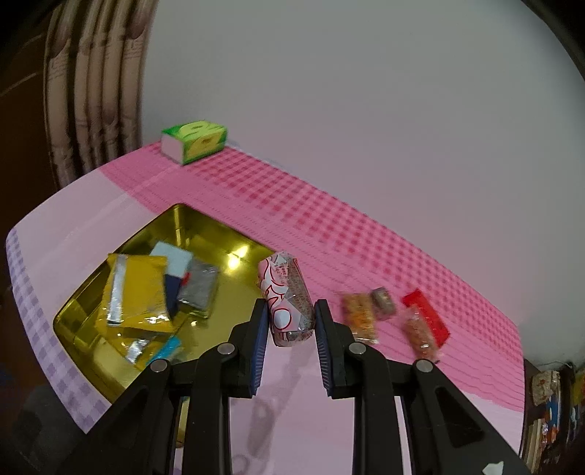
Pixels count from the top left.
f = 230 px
Query: If the robot turned its wrist camera as little as possible so that the gold-lined tin seen at (x=204, y=226) ended up dead centre, would it turn left or right?
Result: left
Query: Suppose a life-size photo of the green tissue box seen at (x=195, y=140) is scaled to the real-world size of the pink-and-white wrapped snack roll. Does it get enlarged?
Result: no
Query: With a depth crop keeping only points closer than some threshold, which of the red packet seen at (x=426, y=316) or the pink-and-white wrapped snack roll could be kept while the other is removed?
Result: the pink-and-white wrapped snack roll
Query: Assuming the pink-and-white wrapped snack roll and the red packet seen at (x=426, y=316) were identical in real size, which would cover more pixels, the pink-and-white wrapped snack roll or the red packet seen at (x=426, y=316)?
Result: the pink-and-white wrapped snack roll
Query: Suppose the pink-and-white wrapped snack roll exactly fills one box and the green tissue box seen at (x=195, y=140) exactly fills another. Which box holds the pink-and-white wrapped snack roll, the bigger box or the smaller box?
Result: the smaller box
Query: A puck slides from the red packet seen at (x=426, y=316) horizontally toward the left border of the image. Will it go over the image's central vertical line?
Result: yes
